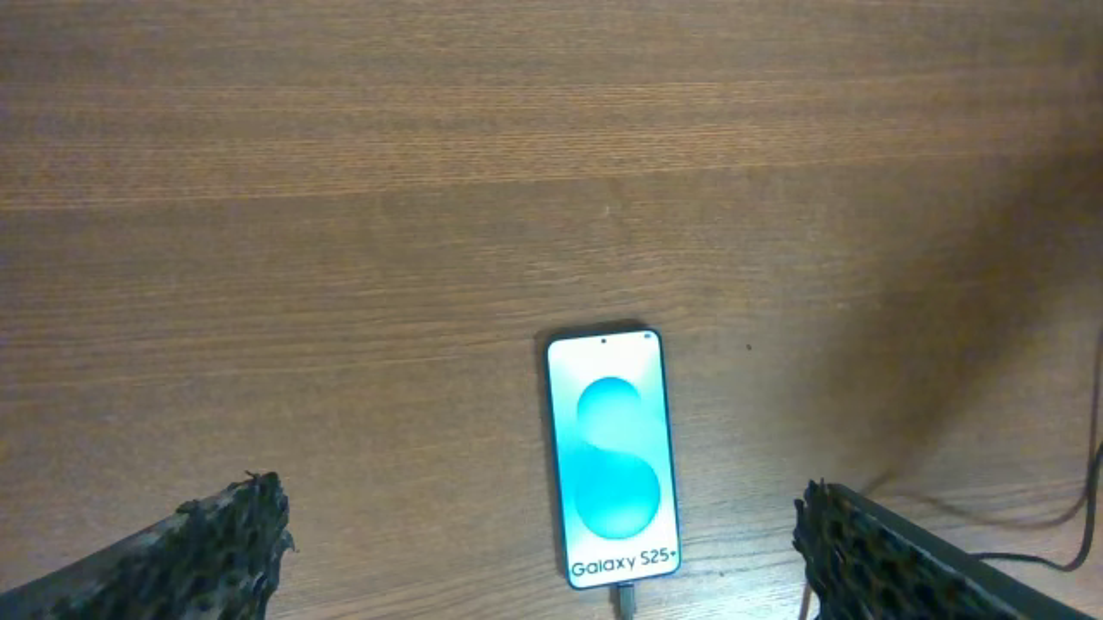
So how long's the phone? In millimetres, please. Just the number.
157
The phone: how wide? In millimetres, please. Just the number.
73
